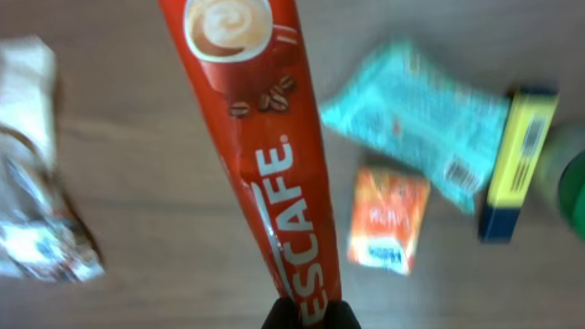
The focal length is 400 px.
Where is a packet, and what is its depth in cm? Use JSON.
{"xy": [411, 113], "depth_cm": 27.0}
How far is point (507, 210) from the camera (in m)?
0.276
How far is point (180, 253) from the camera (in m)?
0.370
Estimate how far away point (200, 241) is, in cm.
36.2
